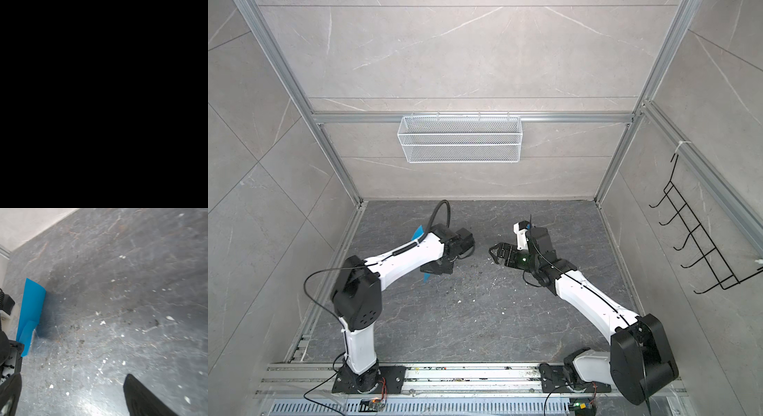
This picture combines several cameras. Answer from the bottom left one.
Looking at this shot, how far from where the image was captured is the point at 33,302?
0.298 metres

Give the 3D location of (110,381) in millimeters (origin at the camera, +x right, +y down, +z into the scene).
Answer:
(9, 120, 226)

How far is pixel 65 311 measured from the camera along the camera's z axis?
30.5cm

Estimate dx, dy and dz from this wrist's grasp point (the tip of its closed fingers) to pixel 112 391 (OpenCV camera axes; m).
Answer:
(0.040, 0.084, 0.131)

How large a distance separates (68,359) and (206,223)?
339 mm

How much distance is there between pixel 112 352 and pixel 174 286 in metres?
0.148

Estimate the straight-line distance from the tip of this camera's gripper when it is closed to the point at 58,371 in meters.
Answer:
0.217

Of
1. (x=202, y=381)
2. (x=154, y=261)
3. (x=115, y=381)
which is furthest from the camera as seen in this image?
(x=154, y=261)

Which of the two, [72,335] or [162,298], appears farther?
[72,335]

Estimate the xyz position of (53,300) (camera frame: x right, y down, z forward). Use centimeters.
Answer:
(-15.4, -3.4, 33.1)

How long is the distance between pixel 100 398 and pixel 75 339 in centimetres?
12.0

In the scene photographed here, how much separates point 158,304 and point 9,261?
73.2cm

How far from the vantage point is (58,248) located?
0.380 m

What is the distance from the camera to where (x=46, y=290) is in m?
0.355

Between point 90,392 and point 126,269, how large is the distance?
24.7cm

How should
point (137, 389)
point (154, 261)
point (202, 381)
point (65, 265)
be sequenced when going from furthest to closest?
point (65, 265), point (154, 261), point (202, 381), point (137, 389)

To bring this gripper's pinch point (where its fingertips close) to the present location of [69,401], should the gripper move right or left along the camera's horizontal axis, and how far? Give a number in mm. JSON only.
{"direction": "left", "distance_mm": 49}

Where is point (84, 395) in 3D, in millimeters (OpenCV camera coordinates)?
(-41, 160, 236)

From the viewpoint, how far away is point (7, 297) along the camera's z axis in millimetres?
177

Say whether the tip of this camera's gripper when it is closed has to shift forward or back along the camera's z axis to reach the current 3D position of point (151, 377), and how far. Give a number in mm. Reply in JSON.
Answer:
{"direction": "forward", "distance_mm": 119}

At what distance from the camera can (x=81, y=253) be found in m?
0.330

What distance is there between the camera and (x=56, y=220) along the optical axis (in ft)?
1.379

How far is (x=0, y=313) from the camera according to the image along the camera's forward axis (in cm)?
16.1

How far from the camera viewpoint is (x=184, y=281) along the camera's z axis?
0.227 metres

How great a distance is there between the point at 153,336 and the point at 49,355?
0.244 metres

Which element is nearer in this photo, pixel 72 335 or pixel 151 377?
pixel 151 377

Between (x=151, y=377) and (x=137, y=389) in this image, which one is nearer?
(x=137, y=389)
